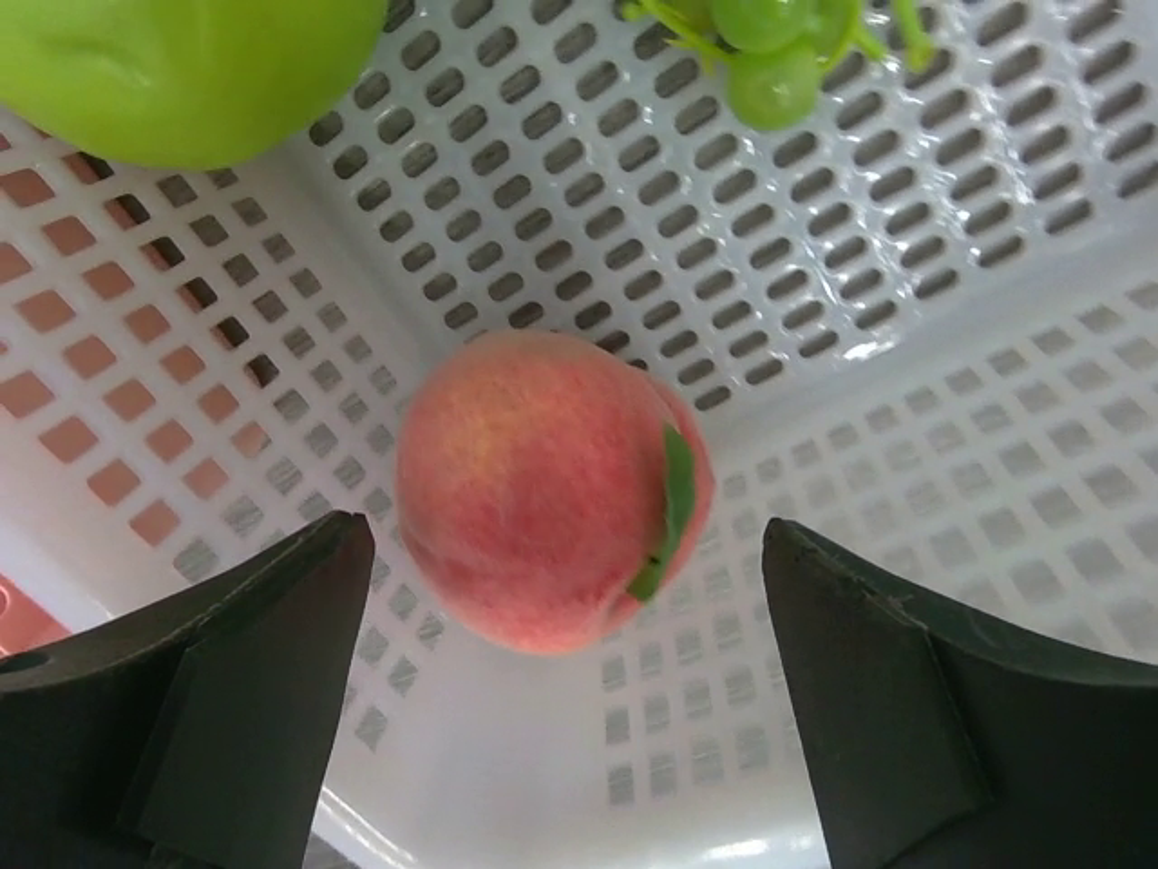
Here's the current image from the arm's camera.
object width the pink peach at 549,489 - 6.6 centimeters
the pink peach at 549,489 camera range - 13.5 centimeters
